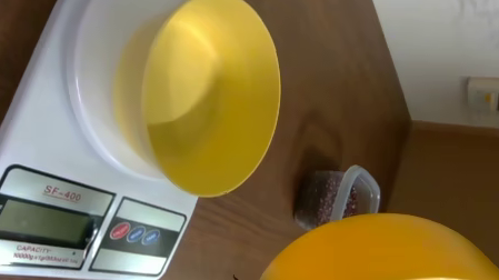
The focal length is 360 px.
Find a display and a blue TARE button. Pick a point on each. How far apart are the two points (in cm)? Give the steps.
Display: at (29, 219), depth ≈ 20.4 cm
Blue TARE button: at (137, 231), depth ≈ 26.7 cm
Difference in the image plane ≈ 4.3 cm
Depth difference = 26.7 - 20.4 = 6.3 cm
Total distance = sqrt(difference in the image plane^2 + depth difference^2) = sqrt(4.3^2 + 6.3^2) = 7.6 cm
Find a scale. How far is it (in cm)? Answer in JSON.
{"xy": [76, 213], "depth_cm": 22.5}
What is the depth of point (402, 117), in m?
0.888
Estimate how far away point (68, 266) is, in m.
0.231
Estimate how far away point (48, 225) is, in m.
0.213
